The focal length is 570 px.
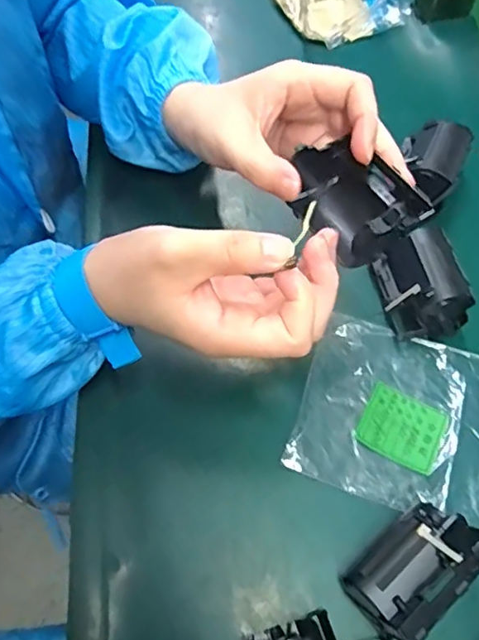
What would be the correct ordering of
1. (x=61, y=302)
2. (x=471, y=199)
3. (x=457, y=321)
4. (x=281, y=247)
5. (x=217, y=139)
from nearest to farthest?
(x=281, y=247) < (x=61, y=302) < (x=217, y=139) < (x=457, y=321) < (x=471, y=199)

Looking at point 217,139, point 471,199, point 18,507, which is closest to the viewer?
point 217,139

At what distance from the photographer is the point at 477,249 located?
0.42 m

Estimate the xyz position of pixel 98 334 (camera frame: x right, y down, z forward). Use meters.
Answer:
(-0.077, 0.008, 0.312)

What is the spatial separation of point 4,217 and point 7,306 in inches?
4.11

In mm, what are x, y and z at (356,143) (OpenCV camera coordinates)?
(63, -96, 311)

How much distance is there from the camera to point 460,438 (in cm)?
36.4

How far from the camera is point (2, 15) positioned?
0.36 meters

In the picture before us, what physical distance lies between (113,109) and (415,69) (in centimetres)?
30.1

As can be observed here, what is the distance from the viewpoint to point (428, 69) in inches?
21.08

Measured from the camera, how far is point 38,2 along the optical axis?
0.41 m

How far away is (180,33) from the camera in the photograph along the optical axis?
15.16 inches

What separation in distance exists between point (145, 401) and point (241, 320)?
12.6cm

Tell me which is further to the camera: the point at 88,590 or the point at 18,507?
the point at 18,507

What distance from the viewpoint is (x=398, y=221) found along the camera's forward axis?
28.6cm

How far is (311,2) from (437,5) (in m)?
0.12

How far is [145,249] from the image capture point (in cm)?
27.3

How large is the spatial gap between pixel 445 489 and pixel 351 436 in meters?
0.06

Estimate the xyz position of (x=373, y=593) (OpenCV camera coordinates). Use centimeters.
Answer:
(6.7, 13.7, 28.7)

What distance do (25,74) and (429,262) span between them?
0.30 metres

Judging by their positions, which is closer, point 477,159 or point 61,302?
point 61,302

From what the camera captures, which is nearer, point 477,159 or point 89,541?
point 89,541

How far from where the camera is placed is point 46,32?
17.07 inches
